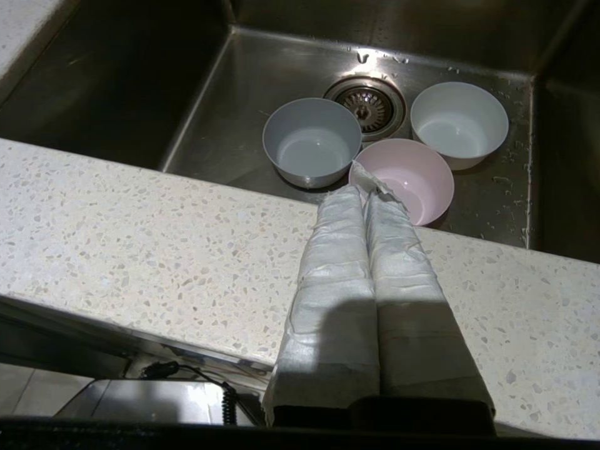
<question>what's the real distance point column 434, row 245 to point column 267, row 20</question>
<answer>51.2 cm</answer>
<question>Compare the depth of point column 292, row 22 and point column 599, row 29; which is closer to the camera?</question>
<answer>point column 599, row 29</answer>
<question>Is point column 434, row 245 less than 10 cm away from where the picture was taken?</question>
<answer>nope</answer>
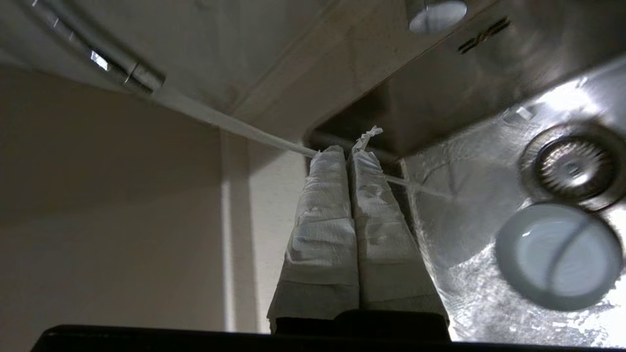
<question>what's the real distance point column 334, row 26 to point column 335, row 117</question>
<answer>11.3 cm</answer>
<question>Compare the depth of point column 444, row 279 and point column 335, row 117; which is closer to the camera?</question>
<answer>point column 335, row 117</answer>
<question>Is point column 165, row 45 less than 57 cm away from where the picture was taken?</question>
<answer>yep</answer>
